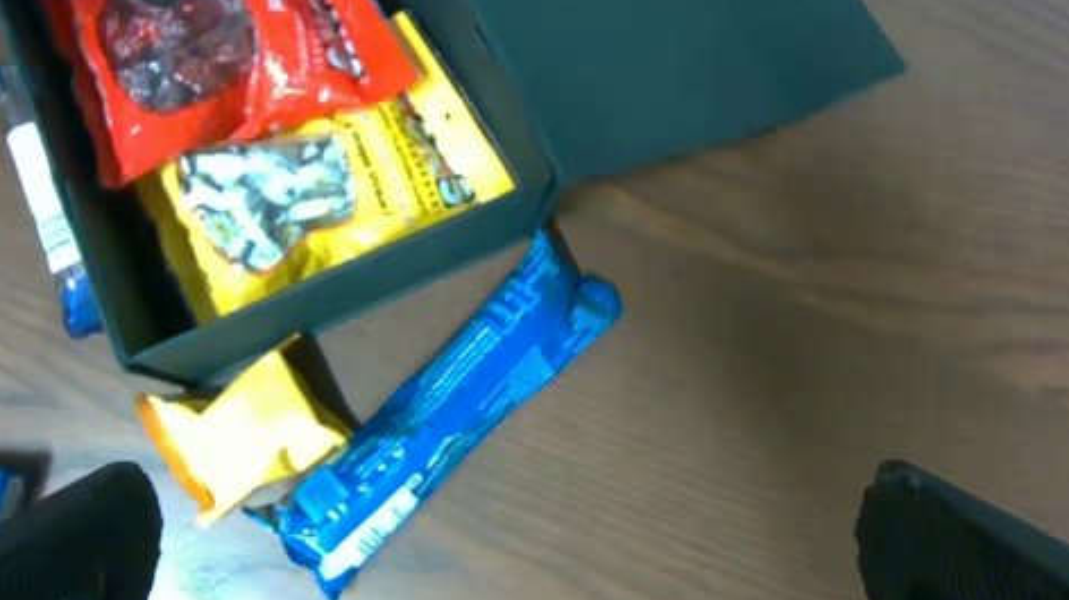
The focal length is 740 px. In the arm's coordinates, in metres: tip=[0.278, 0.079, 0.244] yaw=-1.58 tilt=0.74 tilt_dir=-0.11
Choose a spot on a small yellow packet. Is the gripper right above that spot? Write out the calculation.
Small yellow packet: pixel (241, 440)
Where the gripper would land: (451, 494)
Gap right in the picture ≈ -0.088 m
Gap up in the picture ≈ 0.020 m
Picture right, in the arm's axes = (cos(yaw), sin(yaw)) = (cos(-1.58), sin(-1.58)) = (-0.009, -1.000)
Picture up, in the arm's axes = (-sin(yaw), cos(yaw)) = (1.000, -0.009)
Move = gap right * picture right + gap up * picture up = -0.088 * (-0.009, -1.000) + 0.020 * (1.000, -0.009) = (0.021, 0.088) m
Goal = tip + move = (0.278, 0.079) + (0.021, 0.088) = (0.299, 0.167) m
Distance to move = sqrt(0.021^2 + 0.088^2) = 0.090 m
Lined up (within 0.02 m)? 0.090 >= 0.02, so no
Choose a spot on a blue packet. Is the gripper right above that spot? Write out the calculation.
Blue packet: pixel (546, 313)
Where the gripper would land: (451, 494)
Gap right in the picture ≈ 0.038 m
Gap up in the picture ≈ 0.074 m
Picture right, in the arm's axes = (cos(yaw), sin(yaw)) = (cos(-1.58), sin(-1.58)) = (-0.009, -1.000)
Picture up, in the arm's axes = (-sin(yaw), cos(yaw)) = (1.000, -0.009)
Move = gap right * picture right + gap up * picture up = 0.038 * (-0.009, -1.000) + 0.074 * (1.000, -0.009) = (0.074, -0.039) m
Goal = tip + move = (0.278, 0.079) + (0.074, -0.039) = (0.352, 0.040) m
Distance to move = sqrt(0.074^2 + (-0.039)^2) = 0.084 m
Lined up (within 0.02 m)? 0.084 >= 0.02, so no
